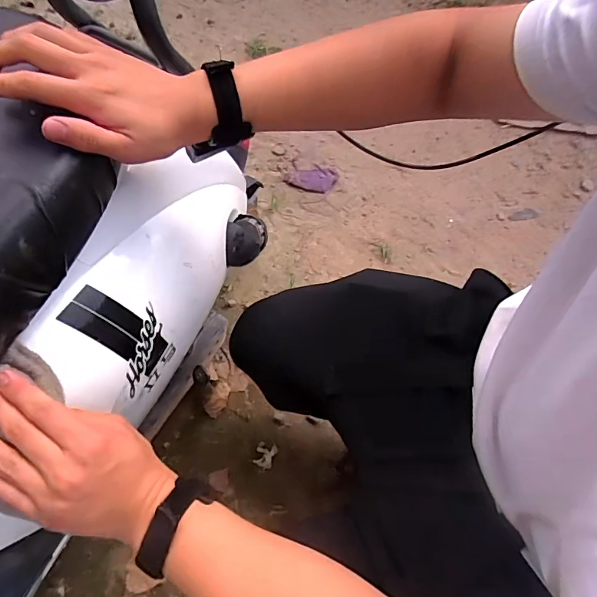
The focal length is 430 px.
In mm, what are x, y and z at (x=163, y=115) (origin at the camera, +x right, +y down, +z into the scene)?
(-110, -148, 331)

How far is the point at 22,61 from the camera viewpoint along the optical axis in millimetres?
288

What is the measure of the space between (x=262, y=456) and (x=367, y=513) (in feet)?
1.30

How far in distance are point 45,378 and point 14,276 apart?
9.0 centimetres

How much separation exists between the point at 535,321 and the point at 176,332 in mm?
341

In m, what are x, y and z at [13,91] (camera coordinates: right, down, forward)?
(-0.201, -0.146, 0.280)

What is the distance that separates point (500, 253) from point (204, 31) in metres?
1.15

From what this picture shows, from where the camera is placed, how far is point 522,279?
106.0 centimetres

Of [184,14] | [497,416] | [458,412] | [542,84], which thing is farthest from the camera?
[184,14]

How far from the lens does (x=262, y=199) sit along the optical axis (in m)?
1.06

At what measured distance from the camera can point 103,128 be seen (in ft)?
1.01

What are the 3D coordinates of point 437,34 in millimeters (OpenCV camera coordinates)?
(113, -217, 345)

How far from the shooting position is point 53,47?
0.955 feet

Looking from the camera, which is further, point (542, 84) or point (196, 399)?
point (196, 399)

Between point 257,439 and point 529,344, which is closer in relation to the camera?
point 529,344

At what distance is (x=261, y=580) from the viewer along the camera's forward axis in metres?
0.32

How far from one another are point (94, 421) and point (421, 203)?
984mm

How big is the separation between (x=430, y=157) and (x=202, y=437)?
921 millimetres

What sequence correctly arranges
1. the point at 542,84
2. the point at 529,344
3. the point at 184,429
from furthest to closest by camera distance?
the point at 184,429 → the point at 529,344 → the point at 542,84

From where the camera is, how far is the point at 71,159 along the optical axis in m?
0.30

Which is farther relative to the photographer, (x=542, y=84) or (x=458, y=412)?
(x=458, y=412)

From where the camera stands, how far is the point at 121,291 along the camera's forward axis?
400mm

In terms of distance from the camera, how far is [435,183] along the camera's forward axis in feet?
3.79
